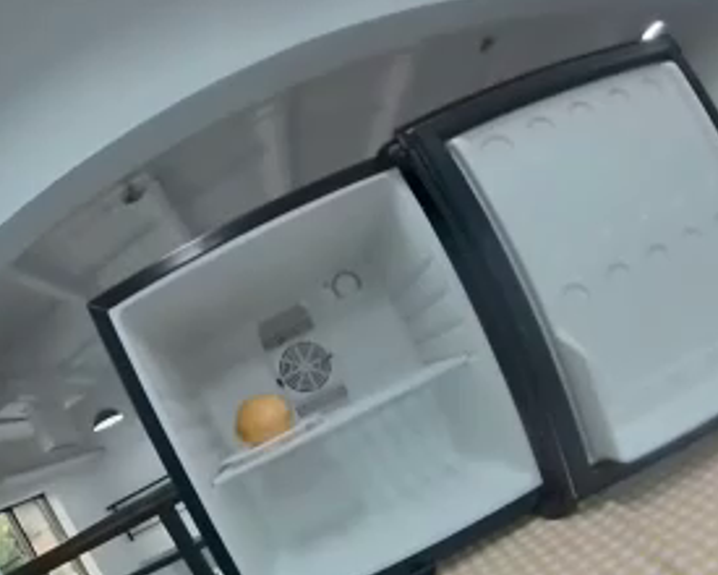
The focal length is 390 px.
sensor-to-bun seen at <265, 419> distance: 47.1 cm
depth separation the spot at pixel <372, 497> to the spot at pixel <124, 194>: 212.4 cm
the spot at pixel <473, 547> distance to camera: 44.1 cm
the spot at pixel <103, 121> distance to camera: 131.8 cm
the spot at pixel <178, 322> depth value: 50.5 cm
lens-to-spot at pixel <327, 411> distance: 61.5 cm
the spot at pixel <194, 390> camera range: 56.0 cm
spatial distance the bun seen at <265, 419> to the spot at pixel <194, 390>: 16.2 cm
